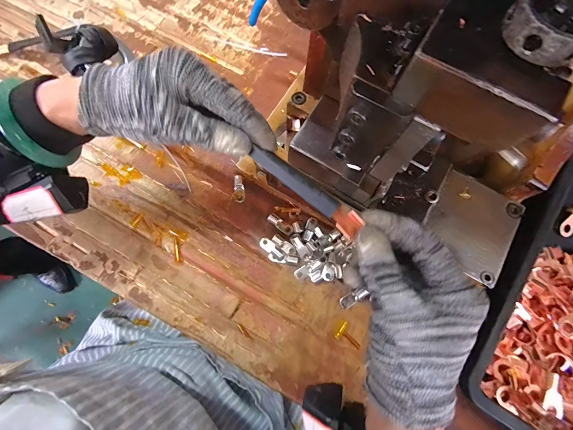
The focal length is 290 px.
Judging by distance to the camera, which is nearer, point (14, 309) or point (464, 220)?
point (464, 220)

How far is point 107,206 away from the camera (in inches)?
13.38

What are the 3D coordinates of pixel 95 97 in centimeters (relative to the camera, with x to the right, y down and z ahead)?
(-12.5, -7.6, 18.1)

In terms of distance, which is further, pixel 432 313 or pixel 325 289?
pixel 325 289

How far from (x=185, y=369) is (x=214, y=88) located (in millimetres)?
330

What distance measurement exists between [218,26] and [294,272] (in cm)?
36.8

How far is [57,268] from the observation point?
3.195ft

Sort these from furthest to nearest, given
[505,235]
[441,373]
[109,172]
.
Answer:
[109,172], [505,235], [441,373]

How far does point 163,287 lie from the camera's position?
316mm

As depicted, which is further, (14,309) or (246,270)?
(14,309)

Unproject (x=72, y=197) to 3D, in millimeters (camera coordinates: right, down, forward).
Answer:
(-175, -14, 228)

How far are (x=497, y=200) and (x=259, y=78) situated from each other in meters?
0.316

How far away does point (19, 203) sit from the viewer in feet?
0.724

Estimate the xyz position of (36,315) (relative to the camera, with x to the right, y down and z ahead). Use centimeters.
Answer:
(-82.6, 32.9, 92.4)

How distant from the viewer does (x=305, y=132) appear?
9.16 inches

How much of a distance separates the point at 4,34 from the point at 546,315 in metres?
0.759

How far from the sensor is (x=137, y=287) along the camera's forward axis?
31.5cm

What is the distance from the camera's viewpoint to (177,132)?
19.3cm

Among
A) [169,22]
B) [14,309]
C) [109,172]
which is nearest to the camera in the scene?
[109,172]

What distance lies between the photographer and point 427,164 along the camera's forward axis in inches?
9.19

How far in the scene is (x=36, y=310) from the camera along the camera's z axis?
92.9 cm

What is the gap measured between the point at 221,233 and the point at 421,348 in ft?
0.773

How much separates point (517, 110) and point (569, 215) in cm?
34.4
